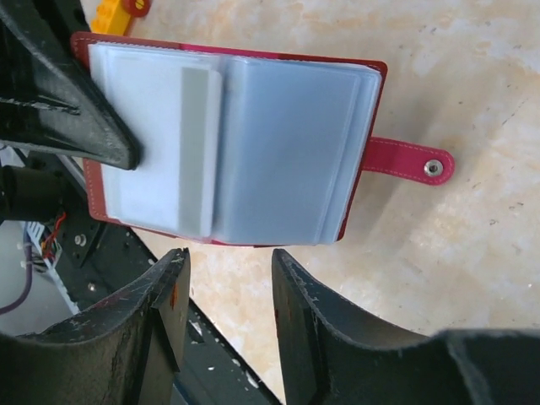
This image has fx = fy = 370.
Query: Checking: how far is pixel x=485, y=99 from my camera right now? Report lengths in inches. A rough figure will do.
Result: 9 inches.
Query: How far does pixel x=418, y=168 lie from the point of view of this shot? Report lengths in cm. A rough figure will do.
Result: 20 centimeters.
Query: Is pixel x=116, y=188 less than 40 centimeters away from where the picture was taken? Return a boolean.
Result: True
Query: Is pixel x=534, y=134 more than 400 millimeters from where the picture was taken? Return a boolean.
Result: False
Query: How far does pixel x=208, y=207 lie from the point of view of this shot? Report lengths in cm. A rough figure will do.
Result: 18 centimeters.
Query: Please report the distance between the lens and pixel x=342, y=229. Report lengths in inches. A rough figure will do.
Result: 8 inches.
